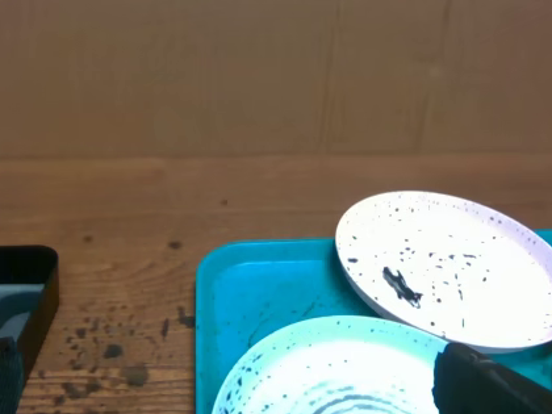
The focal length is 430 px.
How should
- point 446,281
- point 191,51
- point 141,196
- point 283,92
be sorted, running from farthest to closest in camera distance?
point 283,92, point 191,51, point 141,196, point 446,281

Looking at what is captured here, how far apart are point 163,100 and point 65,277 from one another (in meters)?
0.298

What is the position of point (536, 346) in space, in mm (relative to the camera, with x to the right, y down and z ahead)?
(173, 93, 303)

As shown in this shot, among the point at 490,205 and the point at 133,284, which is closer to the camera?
the point at 133,284

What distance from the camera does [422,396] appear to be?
278 mm

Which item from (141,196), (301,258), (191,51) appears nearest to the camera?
(301,258)

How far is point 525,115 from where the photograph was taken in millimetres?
658

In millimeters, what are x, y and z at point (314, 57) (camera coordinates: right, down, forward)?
(49, -198, 575)

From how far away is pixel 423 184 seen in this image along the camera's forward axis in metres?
0.564

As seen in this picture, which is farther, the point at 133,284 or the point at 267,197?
the point at 267,197

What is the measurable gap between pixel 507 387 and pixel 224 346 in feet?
0.828

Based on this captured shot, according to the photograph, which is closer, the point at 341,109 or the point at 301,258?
the point at 301,258

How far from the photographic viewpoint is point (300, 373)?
0.283 metres

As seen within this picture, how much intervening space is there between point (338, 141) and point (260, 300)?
34.9 centimetres

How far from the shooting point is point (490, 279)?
1.238 ft

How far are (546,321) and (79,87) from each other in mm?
563

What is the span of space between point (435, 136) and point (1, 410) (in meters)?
0.657

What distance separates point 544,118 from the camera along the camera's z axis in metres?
0.665

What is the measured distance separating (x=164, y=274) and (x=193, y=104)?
0.287m

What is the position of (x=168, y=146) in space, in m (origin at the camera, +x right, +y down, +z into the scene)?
(-0.155, -0.087, 0.603)

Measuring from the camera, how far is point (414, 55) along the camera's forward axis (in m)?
0.594

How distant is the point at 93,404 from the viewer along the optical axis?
258 mm

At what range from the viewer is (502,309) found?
1.153ft
